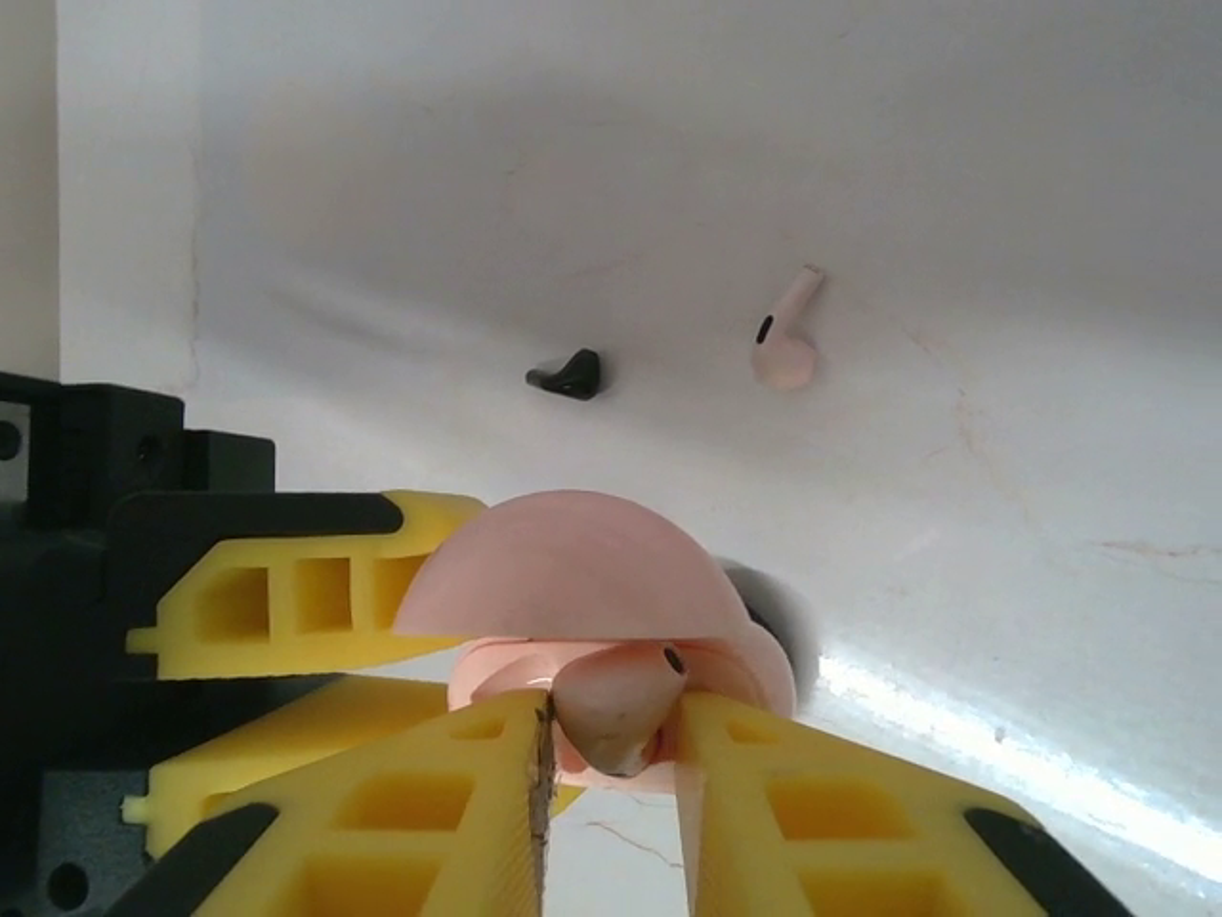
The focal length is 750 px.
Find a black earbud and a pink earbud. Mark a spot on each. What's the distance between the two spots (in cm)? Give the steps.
Black earbud: at (568, 375), depth ≈ 23.9 cm
Pink earbud: at (615, 713), depth ≈ 8.3 cm
Gap in the image plane ≈ 5.6 cm
Depth gap = 23.9 - 8.3 = 15.6 cm
Distance = √(gap in the image plane² + depth gap²) = √(5.6² + 15.6²) = 16.6 cm
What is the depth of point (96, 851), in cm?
11.0
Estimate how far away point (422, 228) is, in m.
0.289
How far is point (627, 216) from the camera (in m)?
0.233
